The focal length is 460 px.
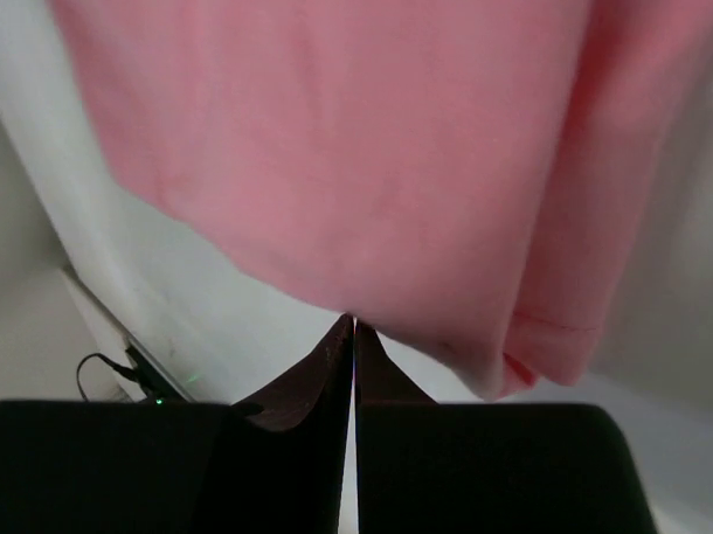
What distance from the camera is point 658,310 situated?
9.9cm

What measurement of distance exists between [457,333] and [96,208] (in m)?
0.377

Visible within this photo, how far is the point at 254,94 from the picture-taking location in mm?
128

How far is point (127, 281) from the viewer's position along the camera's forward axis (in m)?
0.443

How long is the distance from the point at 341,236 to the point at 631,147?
0.249 ft

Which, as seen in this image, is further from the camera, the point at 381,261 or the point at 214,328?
the point at 214,328

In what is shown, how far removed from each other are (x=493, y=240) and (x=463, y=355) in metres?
0.039

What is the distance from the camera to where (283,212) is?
14.6 cm

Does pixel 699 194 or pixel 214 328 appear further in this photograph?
pixel 214 328

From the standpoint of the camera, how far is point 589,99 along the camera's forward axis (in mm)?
74

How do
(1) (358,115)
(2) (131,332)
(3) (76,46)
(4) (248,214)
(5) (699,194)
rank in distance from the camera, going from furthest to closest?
1. (2) (131,332)
2. (3) (76,46)
3. (4) (248,214)
4. (1) (358,115)
5. (5) (699,194)

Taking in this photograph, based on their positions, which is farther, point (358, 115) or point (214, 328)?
point (214, 328)

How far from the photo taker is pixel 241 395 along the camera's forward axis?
36.1 cm

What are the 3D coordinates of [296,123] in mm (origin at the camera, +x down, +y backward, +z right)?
(-38, -122, -16)

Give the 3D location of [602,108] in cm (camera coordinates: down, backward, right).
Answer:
(-2.6, -7.4, 4.1)

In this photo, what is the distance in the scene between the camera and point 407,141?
0.325ft

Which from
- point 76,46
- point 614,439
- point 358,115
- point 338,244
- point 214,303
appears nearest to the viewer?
point 614,439

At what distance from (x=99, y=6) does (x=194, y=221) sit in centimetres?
8.3

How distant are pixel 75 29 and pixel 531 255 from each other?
0.189 metres

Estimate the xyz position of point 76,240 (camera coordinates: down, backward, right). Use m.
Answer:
(-0.030, -0.522, -0.314)

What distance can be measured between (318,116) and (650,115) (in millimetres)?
73

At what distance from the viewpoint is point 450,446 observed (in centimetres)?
3.2

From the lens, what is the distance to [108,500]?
3.1 cm
